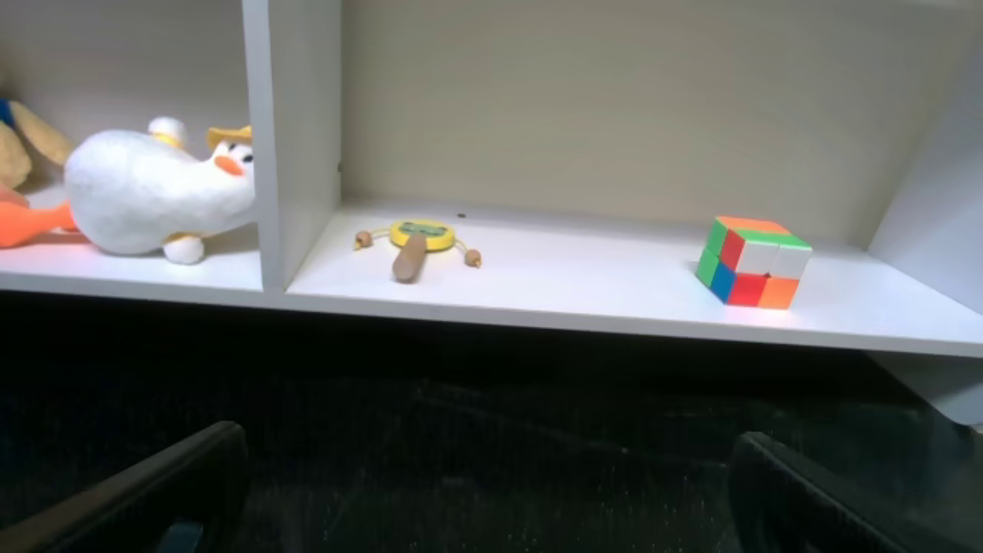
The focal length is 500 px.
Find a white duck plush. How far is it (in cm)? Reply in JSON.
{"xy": [155, 198], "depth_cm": 29.9}
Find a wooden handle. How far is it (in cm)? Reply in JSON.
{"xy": [407, 263], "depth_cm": 33.7}
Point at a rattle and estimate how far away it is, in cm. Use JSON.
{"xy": [418, 235], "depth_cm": 37.6}
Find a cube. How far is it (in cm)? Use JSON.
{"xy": [756, 258], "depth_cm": 34.8}
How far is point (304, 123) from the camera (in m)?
0.323
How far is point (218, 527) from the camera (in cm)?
8.7
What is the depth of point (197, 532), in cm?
8.2
